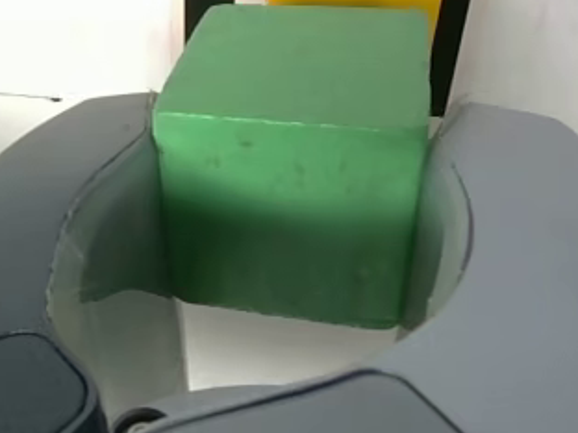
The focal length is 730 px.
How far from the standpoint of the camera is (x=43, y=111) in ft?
0.93

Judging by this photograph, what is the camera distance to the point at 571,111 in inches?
10.90

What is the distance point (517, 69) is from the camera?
267 mm

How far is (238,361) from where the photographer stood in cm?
35.3

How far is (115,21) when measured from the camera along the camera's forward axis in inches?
10.15

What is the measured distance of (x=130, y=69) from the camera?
0.883ft

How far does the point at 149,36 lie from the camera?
261mm

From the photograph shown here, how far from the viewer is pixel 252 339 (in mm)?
343
